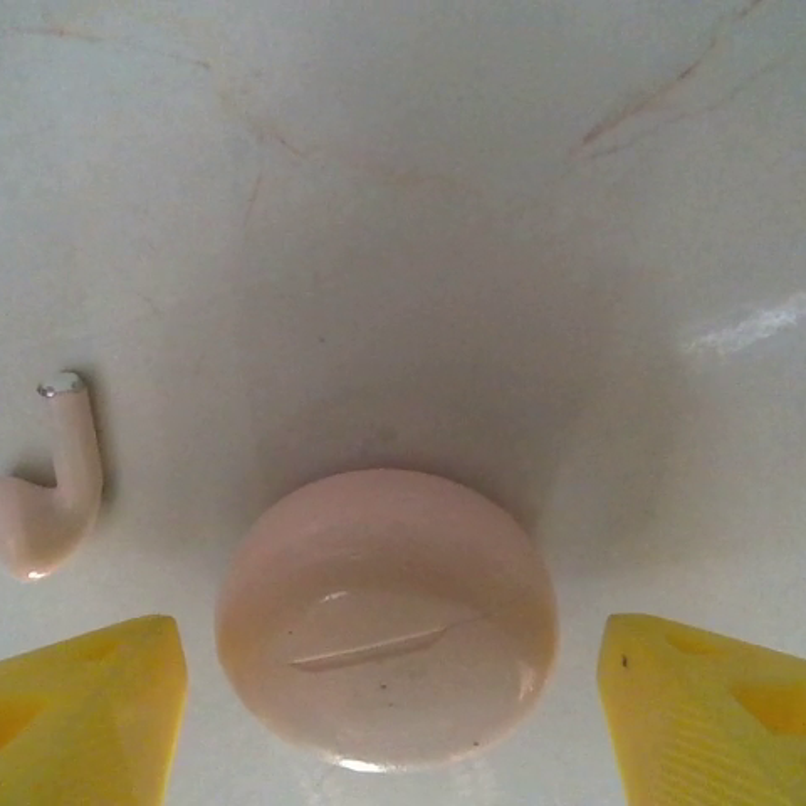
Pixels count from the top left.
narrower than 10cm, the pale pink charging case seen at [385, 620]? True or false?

true

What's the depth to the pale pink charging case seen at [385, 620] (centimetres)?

The depth is 8.7cm.

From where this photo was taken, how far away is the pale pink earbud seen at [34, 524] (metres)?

0.097m or so.

